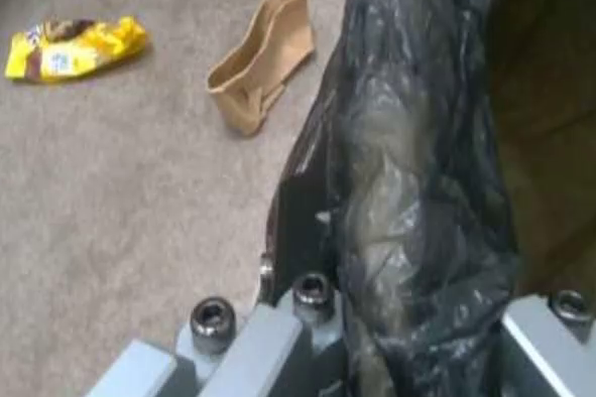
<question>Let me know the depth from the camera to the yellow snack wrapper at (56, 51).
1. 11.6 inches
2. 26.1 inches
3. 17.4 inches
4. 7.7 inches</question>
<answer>2</answer>
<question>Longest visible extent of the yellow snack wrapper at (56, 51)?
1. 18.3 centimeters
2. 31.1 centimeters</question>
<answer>1</answer>
